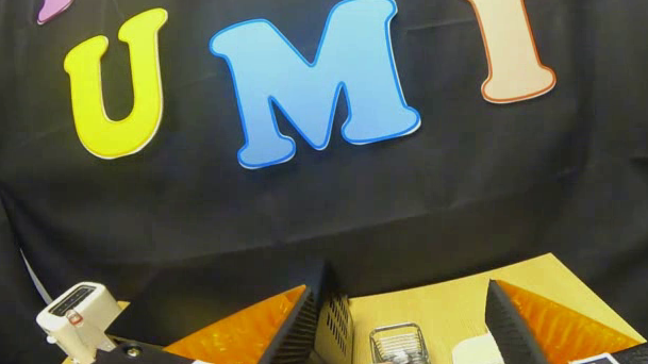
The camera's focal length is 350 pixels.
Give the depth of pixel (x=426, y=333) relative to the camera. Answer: around 52.6 centimetres
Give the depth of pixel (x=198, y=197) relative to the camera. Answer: around 67.6 centimetres
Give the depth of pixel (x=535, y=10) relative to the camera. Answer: around 50.6 centimetres
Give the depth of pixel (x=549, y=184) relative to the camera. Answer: around 59.4 centimetres
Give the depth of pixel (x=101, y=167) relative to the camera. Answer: around 66.3 centimetres
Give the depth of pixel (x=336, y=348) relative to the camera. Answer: around 44.6 centimetres
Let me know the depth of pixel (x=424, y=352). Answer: around 44.6 centimetres
